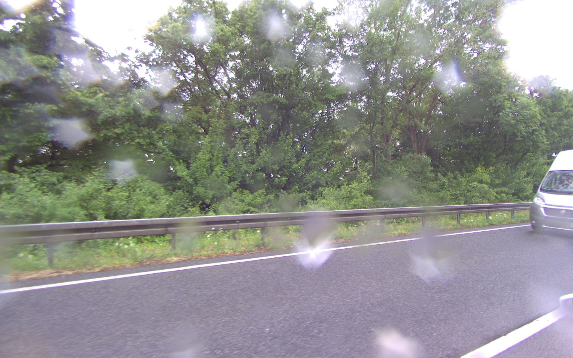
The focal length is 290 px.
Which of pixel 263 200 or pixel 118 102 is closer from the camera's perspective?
pixel 118 102

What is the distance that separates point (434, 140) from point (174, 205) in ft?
52.0

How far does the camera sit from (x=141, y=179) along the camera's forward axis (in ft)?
27.3

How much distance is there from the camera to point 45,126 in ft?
26.2

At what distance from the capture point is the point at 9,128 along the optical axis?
8042 millimetres

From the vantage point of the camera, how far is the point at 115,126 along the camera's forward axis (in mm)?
8813

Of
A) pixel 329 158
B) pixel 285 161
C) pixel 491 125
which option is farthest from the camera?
pixel 491 125

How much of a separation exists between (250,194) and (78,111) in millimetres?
5977

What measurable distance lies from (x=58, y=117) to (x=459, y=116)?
2001 centimetres

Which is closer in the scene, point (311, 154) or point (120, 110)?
point (120, 110)

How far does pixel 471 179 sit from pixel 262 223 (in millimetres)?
15587

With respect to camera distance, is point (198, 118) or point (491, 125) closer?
point (198, 118)

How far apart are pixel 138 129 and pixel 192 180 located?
7.31 feet

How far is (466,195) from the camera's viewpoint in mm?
14867

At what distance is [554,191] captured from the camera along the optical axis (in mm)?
9701

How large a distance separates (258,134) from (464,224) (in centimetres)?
809

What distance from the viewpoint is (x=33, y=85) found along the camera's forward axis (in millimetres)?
8190

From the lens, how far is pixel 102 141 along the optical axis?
9525 millimetres

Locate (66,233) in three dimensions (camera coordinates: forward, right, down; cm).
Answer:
(495, -373, 84)

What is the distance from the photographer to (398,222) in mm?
11126

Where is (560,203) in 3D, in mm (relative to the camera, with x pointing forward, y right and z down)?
(9359, 8652, 679)

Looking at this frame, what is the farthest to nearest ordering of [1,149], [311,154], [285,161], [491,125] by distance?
[491,125], [311,154], [285,161], [1,149]

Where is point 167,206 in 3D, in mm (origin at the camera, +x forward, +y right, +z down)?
(8093, -3330, 680)
